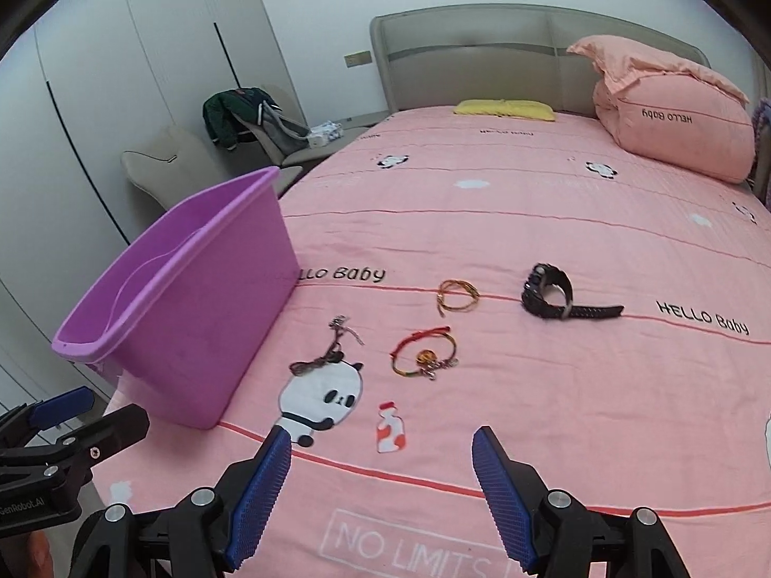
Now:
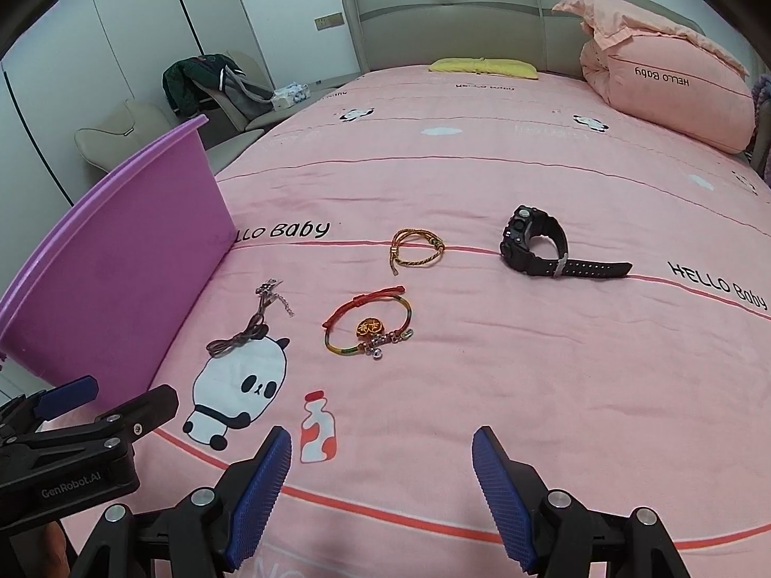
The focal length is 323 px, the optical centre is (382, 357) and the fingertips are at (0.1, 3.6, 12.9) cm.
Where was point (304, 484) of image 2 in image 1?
[382, 467]
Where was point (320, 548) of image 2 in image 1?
[394, 512]
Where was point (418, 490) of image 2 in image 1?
[466, 469]
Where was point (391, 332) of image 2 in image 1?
[442, 360]
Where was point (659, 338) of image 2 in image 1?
[644, 363]
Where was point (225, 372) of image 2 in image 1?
[308, 387]
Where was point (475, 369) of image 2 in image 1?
[504, 387]
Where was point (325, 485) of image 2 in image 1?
[397, 467]
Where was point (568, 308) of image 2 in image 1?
[572, 343]
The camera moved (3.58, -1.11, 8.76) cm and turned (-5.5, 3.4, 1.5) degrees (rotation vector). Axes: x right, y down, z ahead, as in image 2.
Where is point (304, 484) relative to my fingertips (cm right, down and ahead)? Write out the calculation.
Match in image 1: (382, 467)
Lens distortion: too large to triangulate
Estimated depth ≈ 19.4 cm
Right of the camera ≈ -5.1 cm
Down from the camera ≈ 8.2 cm
From the fingertips = (right, down, depth) - fingertips = (-5.1, 8.2, 19.4) - (0.1, 3.6, 12.9) = (-5.2, 4.6, 6.5) cm
If I closed now, would that point be between the fingertips? no
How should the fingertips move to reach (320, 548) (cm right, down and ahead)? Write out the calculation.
Match in image 1: (394, 512)
Lens distortion: too large to triangulate
Estimated depth ≈ 16.9 cm
Right of the camera ≈ -3.7 cm
Down from the camera ≈ 11.6 cm
From the fingertips = (right, down, depth) - fingertips = (-3.7, 11.6, 16.9) - (0.1, 3.6, 12.9) = (-3.8, 8.0, 4.0) cm
If I closed now, would that point be between the fingertips? no
